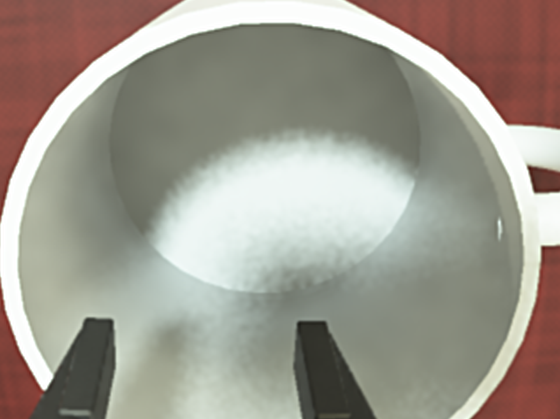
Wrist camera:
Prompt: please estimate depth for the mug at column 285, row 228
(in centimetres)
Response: 21.7 centimetres

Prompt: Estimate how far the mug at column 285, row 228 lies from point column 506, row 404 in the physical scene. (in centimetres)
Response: 9.8 centimetres

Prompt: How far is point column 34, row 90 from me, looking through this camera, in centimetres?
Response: 20.5 centimetres

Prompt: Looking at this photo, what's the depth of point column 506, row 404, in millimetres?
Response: 243 millimetres

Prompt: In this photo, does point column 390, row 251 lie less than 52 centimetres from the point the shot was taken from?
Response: Yes

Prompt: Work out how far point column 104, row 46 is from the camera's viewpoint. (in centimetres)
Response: 20.2 centimetres

